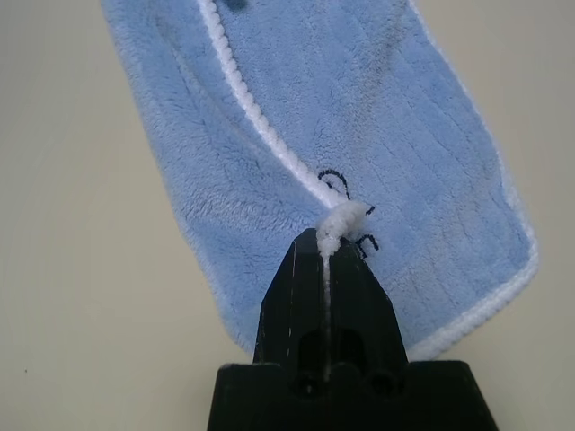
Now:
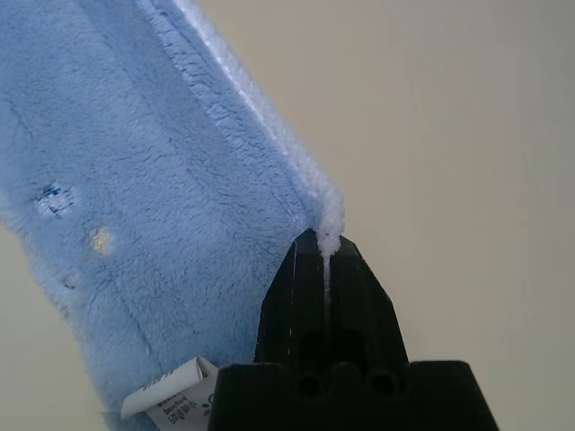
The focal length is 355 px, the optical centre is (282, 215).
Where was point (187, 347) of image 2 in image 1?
[372, 263]
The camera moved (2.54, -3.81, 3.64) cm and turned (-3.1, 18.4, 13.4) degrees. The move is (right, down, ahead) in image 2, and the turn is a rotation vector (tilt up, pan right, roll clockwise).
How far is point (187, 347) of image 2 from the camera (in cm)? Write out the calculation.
Match in image 1: (372, 263)
Lens distortion: small
Without the rotation = (372, 263) rotated by (3.1, -18.4, -13.4) degrees = (263, 234)
Parallax in y = 234 − 347 = -113 px
Pixels from centre = 234 − 215 = 19 px
Depth = (focal length × move down − pixels from centre × move ahead) / parallax = (355 × (-3.81) − 19 × 3.64) / (-113) = (-1352.55 − 69.16) / (-113) = -1421.71 / (-113) = 12.6 cm
